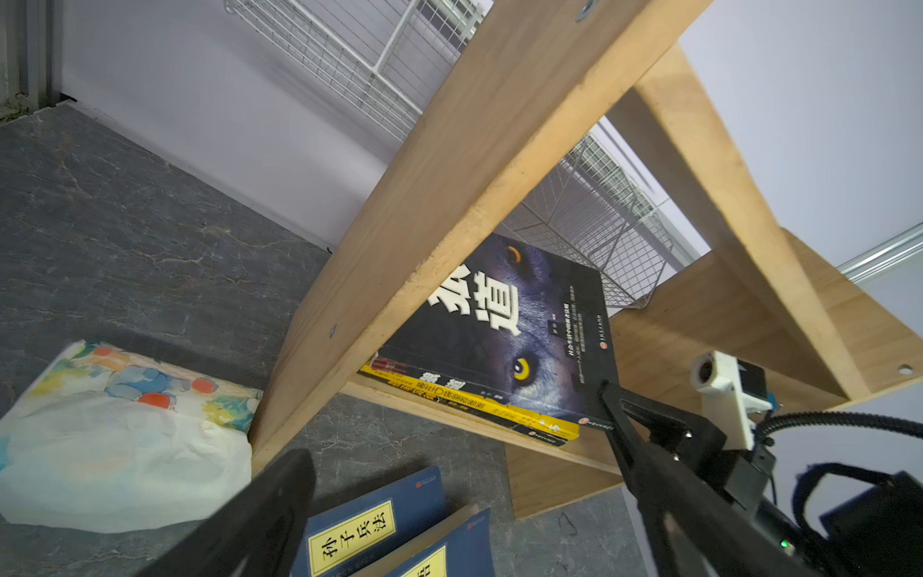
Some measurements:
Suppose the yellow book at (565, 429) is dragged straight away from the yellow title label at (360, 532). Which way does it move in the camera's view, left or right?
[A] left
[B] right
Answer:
[B]
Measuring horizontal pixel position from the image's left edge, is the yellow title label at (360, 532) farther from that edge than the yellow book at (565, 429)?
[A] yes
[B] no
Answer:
[B]
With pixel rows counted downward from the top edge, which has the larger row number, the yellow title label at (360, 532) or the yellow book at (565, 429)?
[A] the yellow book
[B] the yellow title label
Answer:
[B]
